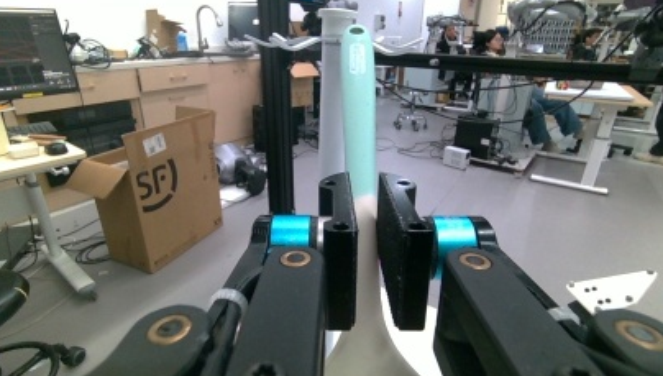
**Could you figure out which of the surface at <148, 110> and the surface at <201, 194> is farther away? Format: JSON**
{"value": "surface at <148, 110>"}

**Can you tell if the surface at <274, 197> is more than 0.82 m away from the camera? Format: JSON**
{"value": true}

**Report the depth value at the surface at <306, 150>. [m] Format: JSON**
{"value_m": 3.50}

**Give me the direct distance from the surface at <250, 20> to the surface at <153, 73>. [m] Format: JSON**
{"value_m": 1.24}

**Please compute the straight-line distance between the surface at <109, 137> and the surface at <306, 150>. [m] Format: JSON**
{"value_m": 1.68}

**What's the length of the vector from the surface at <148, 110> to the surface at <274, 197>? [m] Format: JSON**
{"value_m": 1.69}

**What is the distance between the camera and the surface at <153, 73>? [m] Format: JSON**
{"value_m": 2.54}

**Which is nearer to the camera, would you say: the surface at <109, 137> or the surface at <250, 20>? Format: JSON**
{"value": "surface at <109, 137>"}

